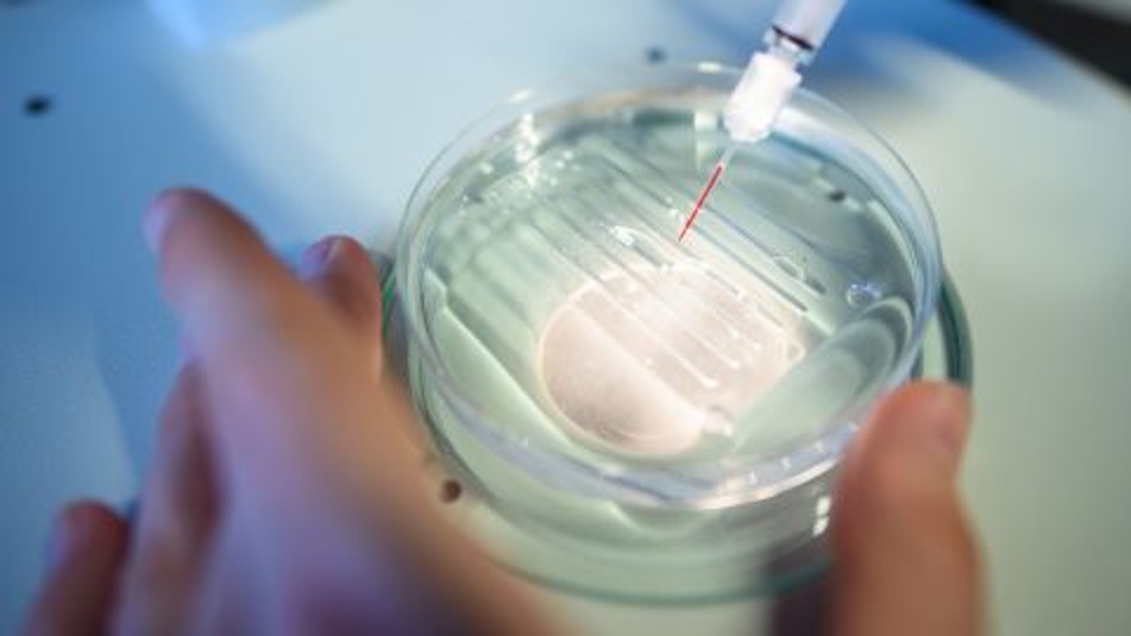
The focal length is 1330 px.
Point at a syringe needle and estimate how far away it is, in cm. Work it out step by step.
Location: (708, 189)
Edges: (679, 241), (736, 144)
Apparent size = √((736 − 679)² + (241 − 144)²) = 113 px
Physical size ≈ 1.9 cm
Depth = focal length × physical size ÷ apparent size = 1330 × 1.9 ÷ 113 = 22.4 cm
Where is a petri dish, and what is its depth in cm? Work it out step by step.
Location: (660, 328)
Edges: (491, 545), (835, 107)
Apparent size = √((835 − 491)² + (545 − 107)²) = 557 px
Physical size ≈ 8.9 cm
Depth = focal length × physical size ÷ apparent size = 1330 × 8.9 ÷ 557 = 21.3 cm
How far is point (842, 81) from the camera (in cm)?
25.1
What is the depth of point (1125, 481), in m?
0.194
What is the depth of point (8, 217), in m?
0.234
